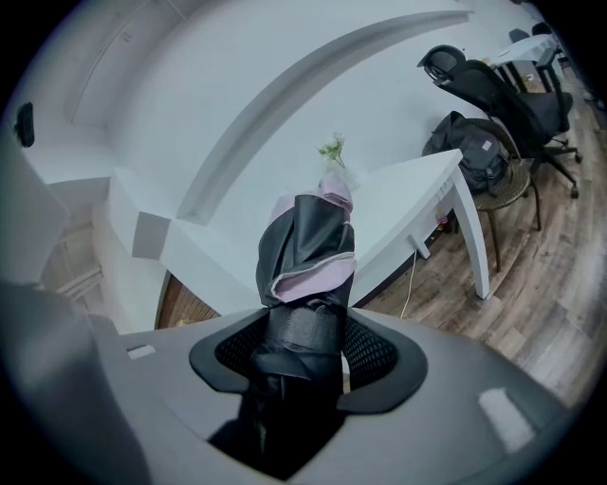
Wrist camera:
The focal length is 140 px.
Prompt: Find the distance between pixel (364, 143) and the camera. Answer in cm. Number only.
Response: 71.6

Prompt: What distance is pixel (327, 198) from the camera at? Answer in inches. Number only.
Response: 4.5

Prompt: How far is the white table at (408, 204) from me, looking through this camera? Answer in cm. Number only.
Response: 27.9

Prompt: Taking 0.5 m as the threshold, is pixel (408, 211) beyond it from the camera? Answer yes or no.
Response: No

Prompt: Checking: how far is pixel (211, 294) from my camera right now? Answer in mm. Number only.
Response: 854

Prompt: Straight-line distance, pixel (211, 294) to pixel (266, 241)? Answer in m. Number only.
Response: 1.031

